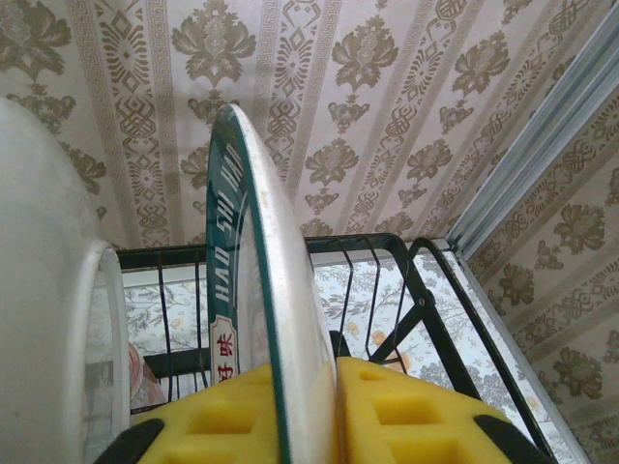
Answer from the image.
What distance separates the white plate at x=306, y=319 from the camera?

0.066 m.

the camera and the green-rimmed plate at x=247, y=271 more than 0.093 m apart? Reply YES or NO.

YES.

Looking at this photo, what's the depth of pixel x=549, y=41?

0.406 m.

